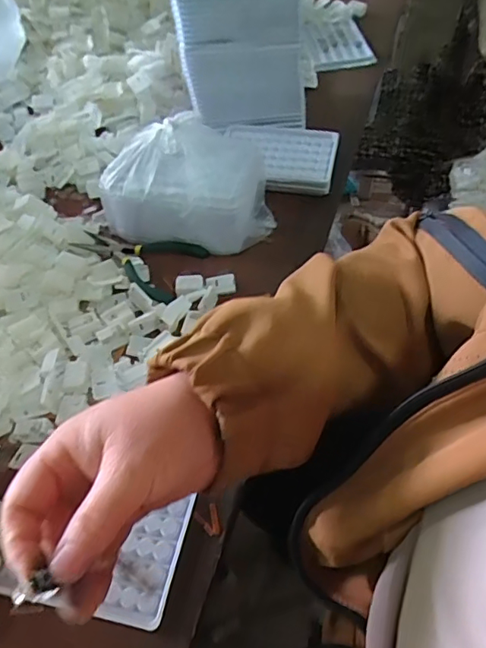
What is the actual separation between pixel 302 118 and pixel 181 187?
229 mm

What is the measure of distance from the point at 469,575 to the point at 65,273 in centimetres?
40.5

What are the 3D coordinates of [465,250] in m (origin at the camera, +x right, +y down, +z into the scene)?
(0.126, -0.041, 0.293)

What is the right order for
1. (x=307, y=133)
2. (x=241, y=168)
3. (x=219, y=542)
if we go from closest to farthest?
(x=219, y=542) < (x=241, y=168) < (x=307, y=133)

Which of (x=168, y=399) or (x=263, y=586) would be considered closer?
(x=168, y=399)

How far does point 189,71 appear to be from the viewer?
598 mm

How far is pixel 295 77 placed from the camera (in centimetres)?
61.3

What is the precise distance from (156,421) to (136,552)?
15.7 centimetres

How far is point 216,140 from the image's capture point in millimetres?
513

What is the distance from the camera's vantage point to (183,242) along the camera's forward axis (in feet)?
1.731

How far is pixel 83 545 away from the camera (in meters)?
0.224

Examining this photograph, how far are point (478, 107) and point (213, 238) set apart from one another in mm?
786

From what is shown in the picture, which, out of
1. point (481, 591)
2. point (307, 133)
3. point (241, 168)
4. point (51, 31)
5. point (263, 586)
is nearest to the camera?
point (481, 591)

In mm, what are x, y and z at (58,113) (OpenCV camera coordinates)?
(-232, -264, 670)

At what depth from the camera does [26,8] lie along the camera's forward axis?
2.385 feet

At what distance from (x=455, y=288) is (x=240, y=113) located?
16.90 inches

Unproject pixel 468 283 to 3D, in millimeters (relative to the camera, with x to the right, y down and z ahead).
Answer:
(126, -22, 288)

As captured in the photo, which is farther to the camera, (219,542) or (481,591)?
(219,542)

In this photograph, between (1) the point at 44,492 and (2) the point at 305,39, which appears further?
(2) the point at 305,39

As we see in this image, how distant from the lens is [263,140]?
0.617m

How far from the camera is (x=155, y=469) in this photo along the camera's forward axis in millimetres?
238

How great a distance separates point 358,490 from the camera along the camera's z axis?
11.84 inches

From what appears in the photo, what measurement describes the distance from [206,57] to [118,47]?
22.7cm
